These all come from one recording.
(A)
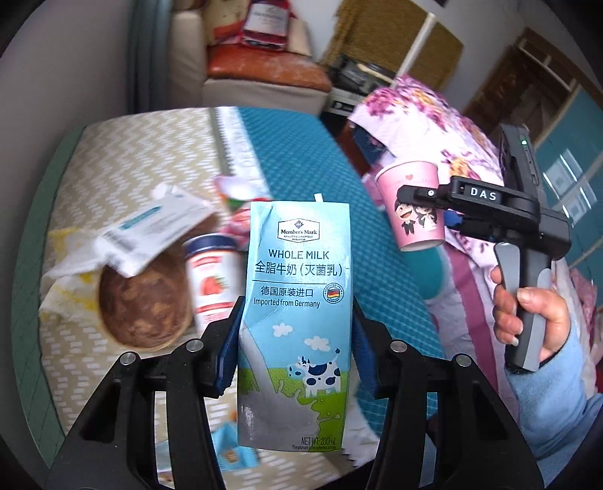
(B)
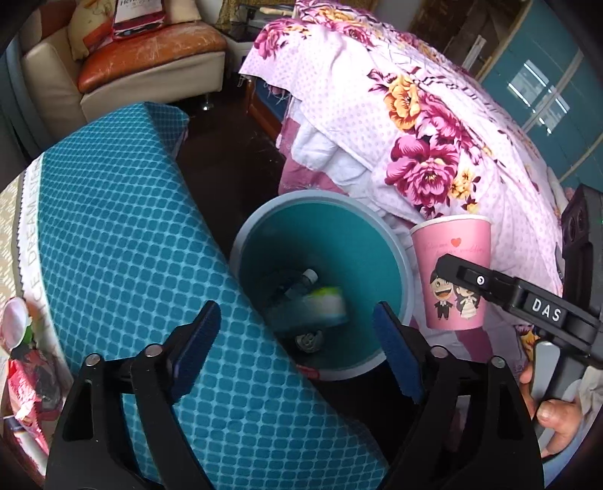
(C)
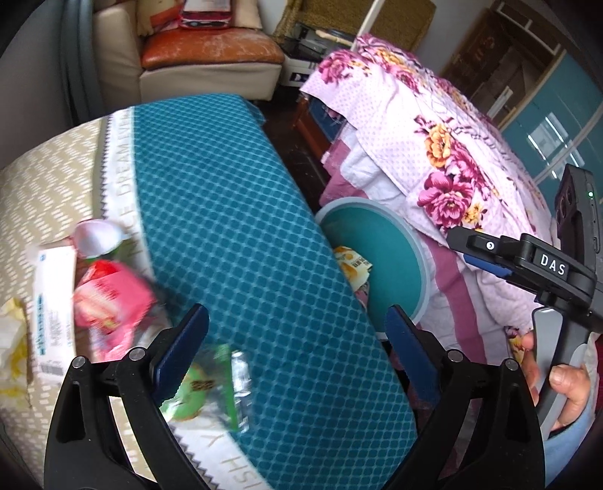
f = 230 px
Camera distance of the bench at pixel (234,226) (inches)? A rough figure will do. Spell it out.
nine inches
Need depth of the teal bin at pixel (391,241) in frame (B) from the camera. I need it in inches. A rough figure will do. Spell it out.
twelve inches
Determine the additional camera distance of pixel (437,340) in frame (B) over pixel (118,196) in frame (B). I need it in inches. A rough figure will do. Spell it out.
seven inches
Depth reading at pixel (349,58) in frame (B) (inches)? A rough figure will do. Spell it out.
thirteen inches
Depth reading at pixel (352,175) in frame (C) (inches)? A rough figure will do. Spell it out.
twenty-two inches
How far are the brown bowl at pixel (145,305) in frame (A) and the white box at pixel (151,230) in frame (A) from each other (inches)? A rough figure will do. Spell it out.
three inches
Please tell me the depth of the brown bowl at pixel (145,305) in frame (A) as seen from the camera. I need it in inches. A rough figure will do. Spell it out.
eight inches
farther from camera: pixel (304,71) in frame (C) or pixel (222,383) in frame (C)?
pixel (304,71) in frame (C)
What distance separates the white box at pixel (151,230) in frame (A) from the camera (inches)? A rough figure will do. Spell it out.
seven inches
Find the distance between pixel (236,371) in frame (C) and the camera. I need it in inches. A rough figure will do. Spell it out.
six inches
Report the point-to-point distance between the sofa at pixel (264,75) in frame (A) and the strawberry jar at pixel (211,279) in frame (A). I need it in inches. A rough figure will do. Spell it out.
forty-two inches
